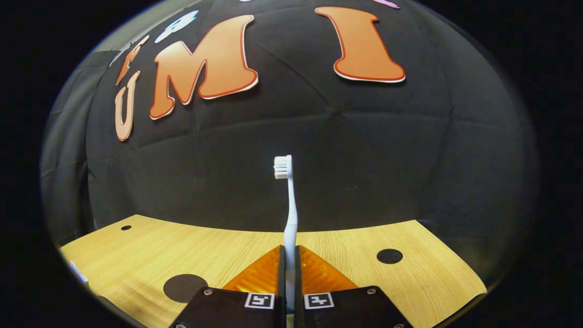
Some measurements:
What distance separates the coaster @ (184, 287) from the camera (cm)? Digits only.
16.8
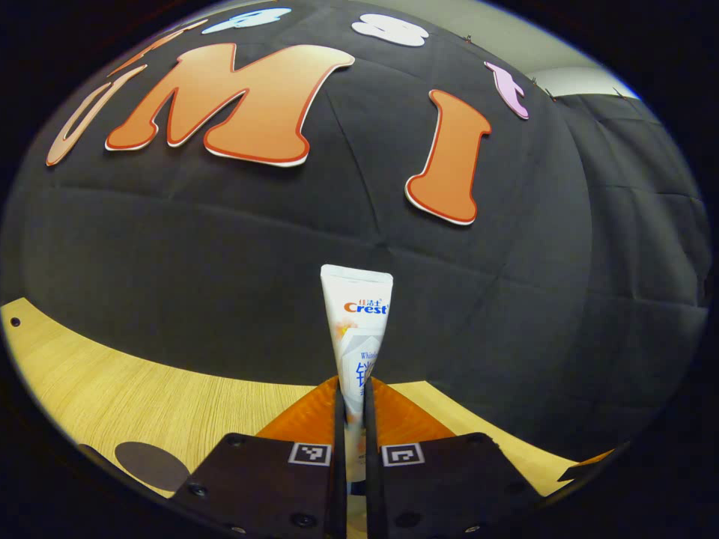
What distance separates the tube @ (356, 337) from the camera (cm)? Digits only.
11.7
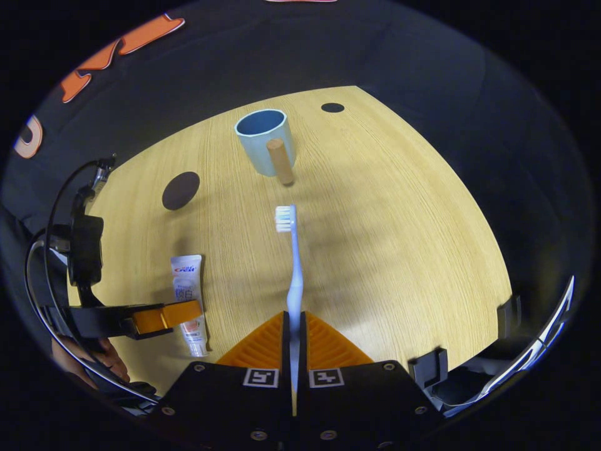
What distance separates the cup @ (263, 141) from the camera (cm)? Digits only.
24.0
